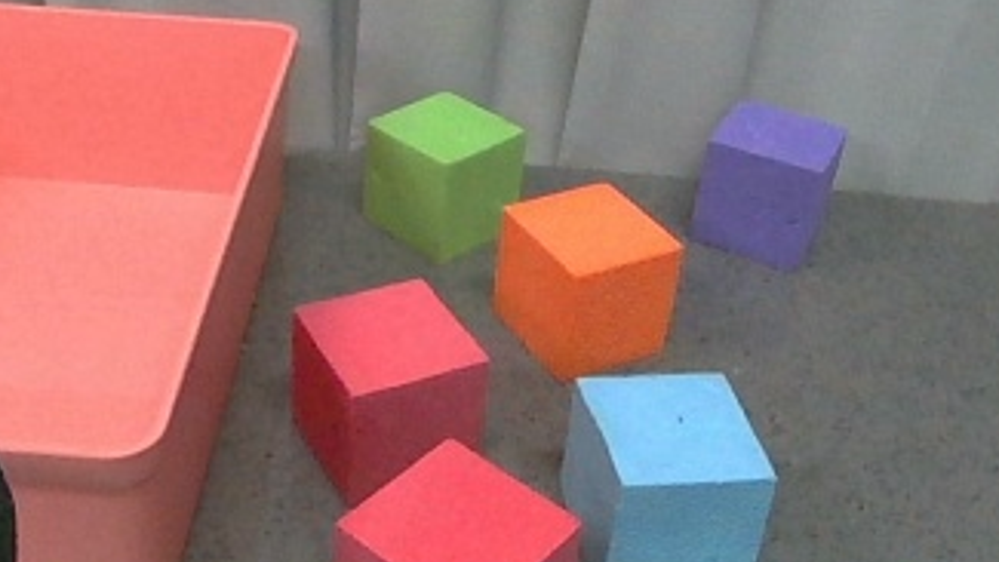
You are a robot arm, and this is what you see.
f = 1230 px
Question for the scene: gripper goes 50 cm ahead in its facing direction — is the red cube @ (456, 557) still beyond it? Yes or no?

no

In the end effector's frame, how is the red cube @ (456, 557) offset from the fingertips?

0.7 cm right / 20.8 cm down / 21.9 cm forward

